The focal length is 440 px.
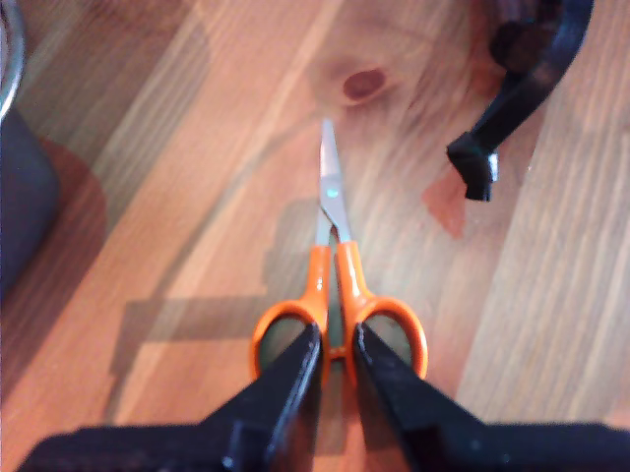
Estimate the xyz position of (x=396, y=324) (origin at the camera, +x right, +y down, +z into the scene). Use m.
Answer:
(0.023, 0.026, 0.144)

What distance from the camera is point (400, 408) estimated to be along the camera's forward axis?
0.084 m

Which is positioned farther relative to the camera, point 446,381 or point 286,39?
point 286,39

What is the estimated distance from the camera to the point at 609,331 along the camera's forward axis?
142mm

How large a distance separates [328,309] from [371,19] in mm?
118

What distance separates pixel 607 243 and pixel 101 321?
0.556 feet

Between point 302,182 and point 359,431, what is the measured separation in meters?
0.084

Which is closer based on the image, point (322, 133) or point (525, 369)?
point (525, 369)

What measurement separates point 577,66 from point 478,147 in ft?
0.250

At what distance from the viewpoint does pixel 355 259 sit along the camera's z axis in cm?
14.5

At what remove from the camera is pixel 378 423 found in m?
0.096

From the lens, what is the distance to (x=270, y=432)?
7.5 centimetres

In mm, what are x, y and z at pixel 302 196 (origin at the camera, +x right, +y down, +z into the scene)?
(-8, -17, 157)

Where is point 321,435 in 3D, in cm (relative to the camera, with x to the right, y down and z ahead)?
(-0.1, 5.7, 13.5)

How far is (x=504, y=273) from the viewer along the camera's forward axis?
148mm

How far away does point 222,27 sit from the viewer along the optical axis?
17.7 cm

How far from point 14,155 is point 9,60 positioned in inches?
0.98

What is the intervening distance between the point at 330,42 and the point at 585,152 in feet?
0.339

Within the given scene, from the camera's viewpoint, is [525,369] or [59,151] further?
[59,151]

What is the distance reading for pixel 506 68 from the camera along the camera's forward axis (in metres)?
0.160

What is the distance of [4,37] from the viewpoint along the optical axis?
0.331 feet
